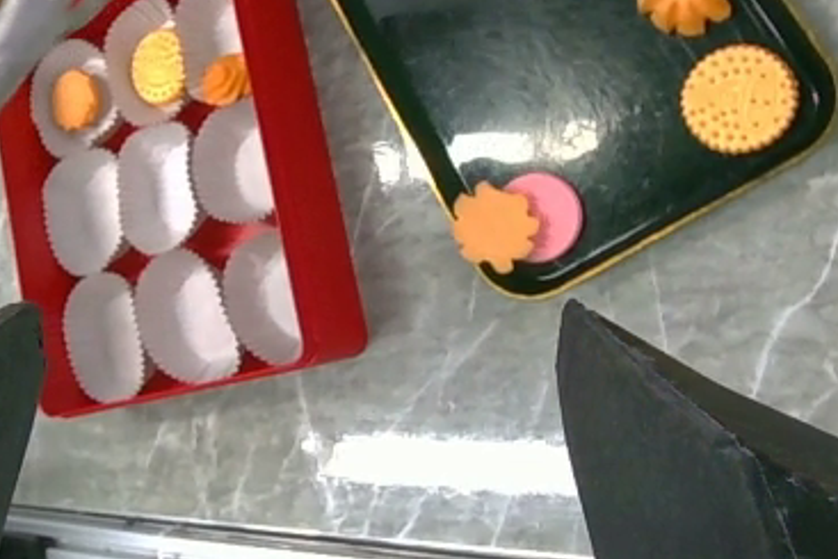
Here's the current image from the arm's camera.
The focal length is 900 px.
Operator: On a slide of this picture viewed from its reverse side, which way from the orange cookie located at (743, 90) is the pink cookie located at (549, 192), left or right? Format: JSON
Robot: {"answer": "right"}
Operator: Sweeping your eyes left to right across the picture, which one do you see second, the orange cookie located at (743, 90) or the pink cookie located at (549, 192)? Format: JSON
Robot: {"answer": "the orange cookie"}
